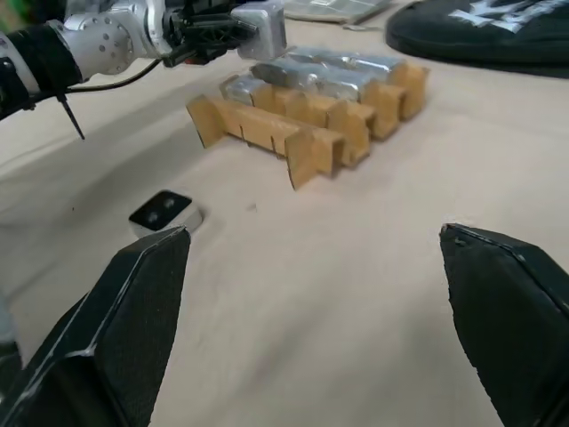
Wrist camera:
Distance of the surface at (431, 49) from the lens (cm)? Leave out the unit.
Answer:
41.8
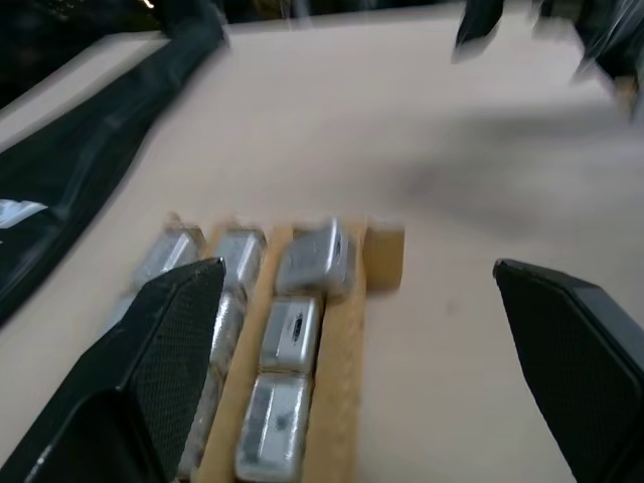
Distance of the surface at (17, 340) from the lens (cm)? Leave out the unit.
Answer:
27.2
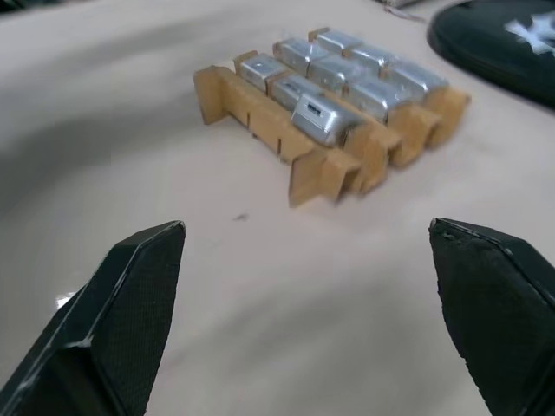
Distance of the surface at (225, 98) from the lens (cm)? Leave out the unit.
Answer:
31.6
